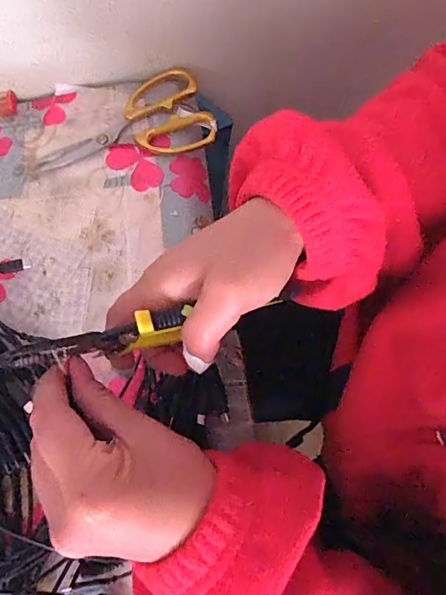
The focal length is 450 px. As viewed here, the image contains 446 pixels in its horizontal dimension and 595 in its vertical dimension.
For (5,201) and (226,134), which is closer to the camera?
(5,201)

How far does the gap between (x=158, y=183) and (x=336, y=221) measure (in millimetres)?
233

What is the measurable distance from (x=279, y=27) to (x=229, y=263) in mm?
361

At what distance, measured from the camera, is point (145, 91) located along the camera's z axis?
0.444 meters

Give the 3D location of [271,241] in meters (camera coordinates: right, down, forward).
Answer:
(0.025, -0.029, 0.236)

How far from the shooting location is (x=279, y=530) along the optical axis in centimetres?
20.5

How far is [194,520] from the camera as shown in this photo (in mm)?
201

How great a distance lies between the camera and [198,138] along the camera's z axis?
44.6 centimetres

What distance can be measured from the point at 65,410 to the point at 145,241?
0.227m

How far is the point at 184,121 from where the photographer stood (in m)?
0.432

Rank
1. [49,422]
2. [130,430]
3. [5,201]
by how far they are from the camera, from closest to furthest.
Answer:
[49,422], [130,430], [5,201]

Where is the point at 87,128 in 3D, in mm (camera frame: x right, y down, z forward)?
(-135, -168, 438)

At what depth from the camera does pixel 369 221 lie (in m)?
0.235

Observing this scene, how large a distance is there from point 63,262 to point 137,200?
9.1 centimetres

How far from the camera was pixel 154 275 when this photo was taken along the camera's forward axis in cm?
24.9

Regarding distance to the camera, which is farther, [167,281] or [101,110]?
[101,110]

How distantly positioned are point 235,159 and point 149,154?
6.47 inches

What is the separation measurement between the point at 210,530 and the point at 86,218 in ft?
0.999

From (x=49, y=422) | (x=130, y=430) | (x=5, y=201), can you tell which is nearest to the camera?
(x=49, y=422)

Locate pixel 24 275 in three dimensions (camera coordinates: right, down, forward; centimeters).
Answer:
(-18.1, -2.0, 39.7)

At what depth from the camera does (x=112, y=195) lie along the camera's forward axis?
0.420m

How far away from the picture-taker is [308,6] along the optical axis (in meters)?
0.461

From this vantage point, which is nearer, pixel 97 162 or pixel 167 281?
pixel 167 281
